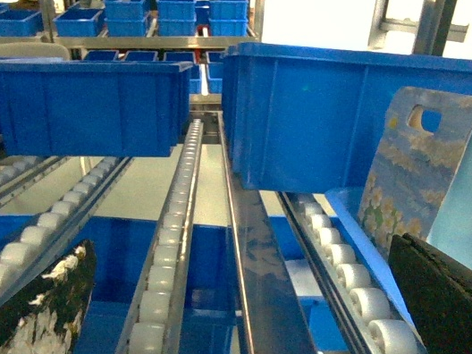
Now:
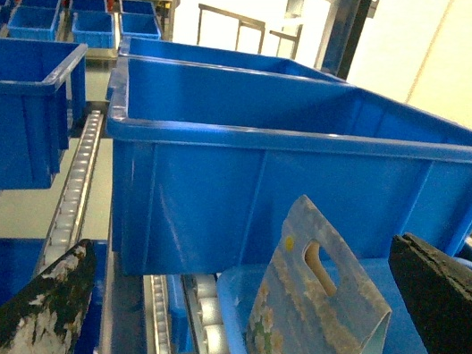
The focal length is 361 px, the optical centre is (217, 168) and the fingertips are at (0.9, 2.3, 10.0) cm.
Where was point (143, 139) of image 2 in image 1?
[266, 54]
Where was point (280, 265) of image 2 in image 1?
[385, 147]
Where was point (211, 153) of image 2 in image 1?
[319, 69]
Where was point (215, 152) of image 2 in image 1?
[323, 69]
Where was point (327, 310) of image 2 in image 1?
[433, 143]
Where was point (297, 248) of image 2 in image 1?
[400, 120]
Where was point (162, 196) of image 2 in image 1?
[278, 111]
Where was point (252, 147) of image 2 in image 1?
[354, 63]
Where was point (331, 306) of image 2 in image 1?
[436, 138]
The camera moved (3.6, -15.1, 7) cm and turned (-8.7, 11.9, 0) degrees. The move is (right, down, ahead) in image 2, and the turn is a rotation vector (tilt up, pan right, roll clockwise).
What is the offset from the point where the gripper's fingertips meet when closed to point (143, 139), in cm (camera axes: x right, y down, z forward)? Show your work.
Same point in image 1: (266, 54)
Lens distortion: small
Corrected for the turn = (266, 54) rotated by (8.7, -11.9, 0) degrees = (191, -9)
Parallax in y = -9 − 139 = -148 px
Pixels from centre = -9 − 168 = -177 px
Depth = (focal length × move down − pixels from centre × move ahead) ÷ parallax = (361 × (-15.1) − (-177) × 7) ÷ (-148) = (-5451.1 − (-1239)) ÷ (-148) = -4212.1 ÷ (-148) = 28.5 cm
Right of the camera = (x − centre x) × depth ÷ focal length = (143 − 217) × 28.5 ÷ 361 = -5.8 cm
Down from the camera = (y − centre y) × depth ÷ focal length = (139 − 168) × 28.5 ÷ 361 = -2.3 cm
Offset = (right, down, depth) − fingertips = (-5.8, -2.3, 28.5) − (0.9, 2.3, 10.0) = (-6.7, -4.6, 18.5) cm
Between the fingers? no
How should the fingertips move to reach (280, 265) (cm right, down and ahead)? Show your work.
Same point in image 1: (385, 147)
Lens distortion: small
Corrected for the turn = (385, 147) rotated by (8.7, -11.9, 0) degrees = (303, 94)
Parallax in y = 94 − 265 = -171 px
Pixels from centre = 94 − 168 = -74 px
Depth = (focal length × move down − pixels from centre × move ahead) ÷ parallax = (361 × (-15.1) − (-74) × 7) ÷ (-171) = (-5451.1 − (-518)) ÷ (-171) = -4933.1 ÷ (-171) = 28.8 cm
Right of the camera = (x − centre x) × depth ÷ focal length = (280 − 217) × 28.8 ÷ 361 = 5.0 cm
Down from the camera = (y − centre y) × depth ÷ focal length = (265 − 168) × 28.8 ÷ 361 = 7.7 cm
Offset = (right, down, depth) − fingertips = (5.0, 7.7, 28.8) − (0.9, 2.3, 10.0) = (4.1, 5.4, 18.8) cm
Between the fingers? no
